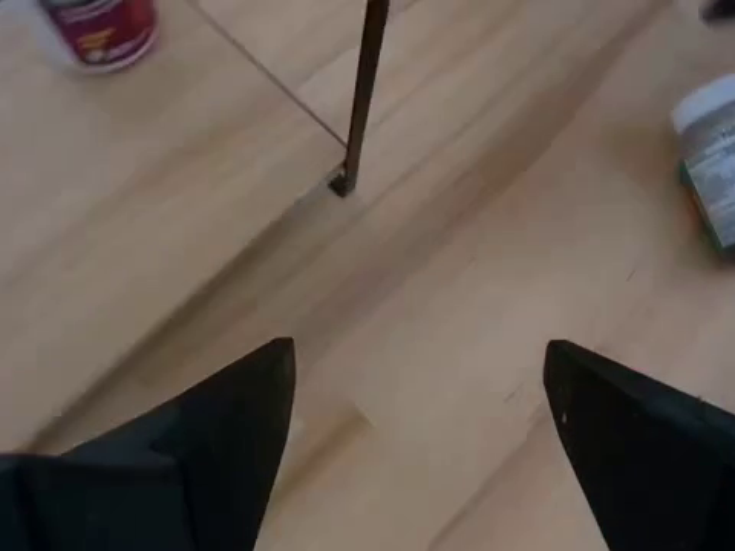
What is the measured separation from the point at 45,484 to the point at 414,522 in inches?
10.35

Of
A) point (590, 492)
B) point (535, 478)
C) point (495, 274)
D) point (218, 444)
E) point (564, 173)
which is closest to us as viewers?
point (218, 444)

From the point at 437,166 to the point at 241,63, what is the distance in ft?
0.436

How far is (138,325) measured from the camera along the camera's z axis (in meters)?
0.237

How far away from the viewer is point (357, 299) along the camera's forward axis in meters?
0.296

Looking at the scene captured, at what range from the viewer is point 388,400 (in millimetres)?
282

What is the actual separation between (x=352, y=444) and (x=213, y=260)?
124mm

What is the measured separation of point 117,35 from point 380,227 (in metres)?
0.172

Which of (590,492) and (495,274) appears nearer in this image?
(590,492)

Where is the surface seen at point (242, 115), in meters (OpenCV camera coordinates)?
(-0.067, -0.086, 0.270)

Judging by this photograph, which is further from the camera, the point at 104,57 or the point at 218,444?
the point at 104,57

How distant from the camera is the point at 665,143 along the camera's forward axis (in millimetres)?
346

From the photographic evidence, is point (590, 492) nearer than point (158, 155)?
Yes

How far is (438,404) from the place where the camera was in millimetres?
284

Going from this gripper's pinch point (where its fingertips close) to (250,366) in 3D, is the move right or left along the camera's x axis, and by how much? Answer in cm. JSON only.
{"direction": "left", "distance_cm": 3.4}

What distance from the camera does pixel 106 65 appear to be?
26.4 cm

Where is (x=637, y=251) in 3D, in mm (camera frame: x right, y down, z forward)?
(179, -16, 321)

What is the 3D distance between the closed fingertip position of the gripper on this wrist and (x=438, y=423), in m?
0.186

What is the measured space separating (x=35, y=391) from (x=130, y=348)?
0.043 m

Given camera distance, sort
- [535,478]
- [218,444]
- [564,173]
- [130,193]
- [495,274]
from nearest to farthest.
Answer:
[218,444], [130,193], [535,478], [495,274], [564,173]

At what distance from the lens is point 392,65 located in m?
0.341

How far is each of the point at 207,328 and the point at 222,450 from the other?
227 mm

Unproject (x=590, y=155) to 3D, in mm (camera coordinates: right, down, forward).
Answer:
(154, -83, 337)

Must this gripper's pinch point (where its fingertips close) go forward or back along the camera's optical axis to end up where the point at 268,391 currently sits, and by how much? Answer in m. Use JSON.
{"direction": "back", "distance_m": 0.023}

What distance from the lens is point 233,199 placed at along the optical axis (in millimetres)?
258

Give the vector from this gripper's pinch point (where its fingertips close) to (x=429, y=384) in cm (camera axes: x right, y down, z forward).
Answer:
(2.3, 4.3, 17.7)

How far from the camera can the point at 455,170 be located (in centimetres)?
32.4
